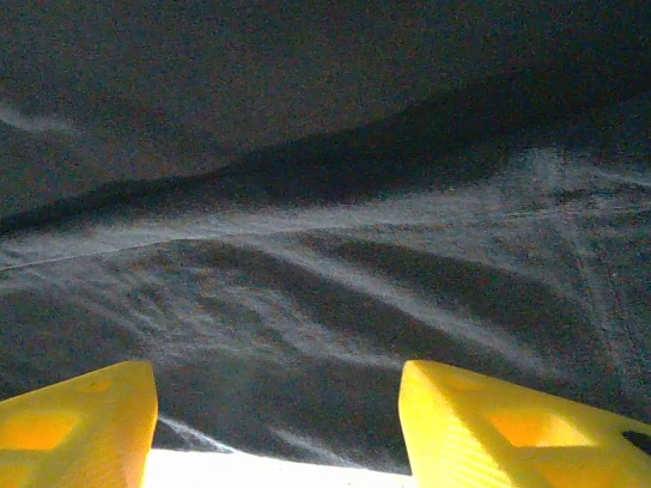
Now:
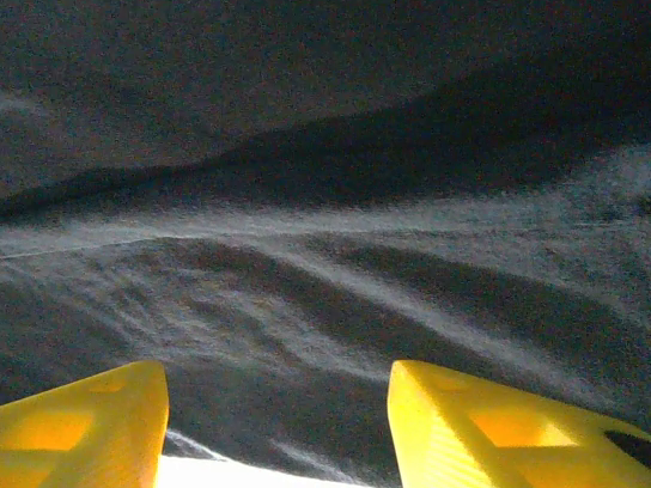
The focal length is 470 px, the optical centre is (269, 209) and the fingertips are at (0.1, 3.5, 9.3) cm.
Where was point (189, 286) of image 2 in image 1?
[198, 283]
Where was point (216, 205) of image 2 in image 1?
[224, 206]
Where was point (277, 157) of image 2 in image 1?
[278, 166]
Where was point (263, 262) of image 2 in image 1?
[264, 259]
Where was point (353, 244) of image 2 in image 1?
[339, 239]
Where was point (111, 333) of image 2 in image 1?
[125, 332]
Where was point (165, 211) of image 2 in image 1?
[182, 213]
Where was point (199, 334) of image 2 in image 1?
[206, 328]
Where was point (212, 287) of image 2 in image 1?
[218, 284]
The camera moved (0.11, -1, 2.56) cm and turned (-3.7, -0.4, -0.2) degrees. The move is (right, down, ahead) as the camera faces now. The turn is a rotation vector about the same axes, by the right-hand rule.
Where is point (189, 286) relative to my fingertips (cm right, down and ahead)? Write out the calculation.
Match in image 1: (198, 283)
Lens distortion: small
Without the rotation = (198, 283) rotated by (3.7, 0.4, 0.2) degrees = (202, 252)
Disparity in y = 252 − 286 = -34 px
Pixels from centre = 252 − 209 = 43 px
Depth = (focal length × move down − pixels from centre × move ahead) ÷ disparity = (470 × (-1) − 43 × 2.56) ÷ (-34) = (-470 − 110.08) ÷ (-34) = -580.08 ÷ (-34) = 17.1 cm
Right of the camera = (x − centre x) × depth ÷ focal length = (189 − 269) × 17.1 ÷ 470 = -2.9 cm
Down from the camera = (y − centre y) × depth ÷ focal length = (286 − 209) × 17.1 ÷ 470 = 2.8 cm
Offset = (right, down, depth) − fingertips = (-2.9, 2.8, 17.1) − (0.1, 3.5, 9.3) = (-3.0, -0.7, 7.8) cm
If I closed now, would that point be between the fingertips? no
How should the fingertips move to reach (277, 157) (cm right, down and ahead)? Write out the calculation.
Match in image 1: (278, 166)
Lens distortion: small
Without the rotation = (278, 166) rotated by (3.7, 0.4, 0.2) degrees = (282, 135)
Disparity in y = 135 − 157 = -22 px
Pixels from centre = 135 − 209 = -74 px
Depth = (focal length × move down − pixels from centre × move ahead) ÷ disparity = (470 × (-1) − (-74) × 2.56) ÷ (-22) = (-470 − (-189.44)) ÷ (-22) = -280.56 ÷ (-22) = 12.8 cm
Right of the camera = (x − centre x) × depth ÷ focal length = (277 − 269) × 12.8 ÷ 470 = 0.2 cm
Down from the camera = (y − centre y) × depth ÷ focal length = (157 − 209) × 12.8 ÷ 470 = -1.4 cm
Offset = (right, down, depth) − fingertips = (0.2, -1.4, 12.8) − (0.1, 3.5, 9.3) = (0.1, -4.9, 3.5) cm
If I closed now, would that point be between the fingertips? no
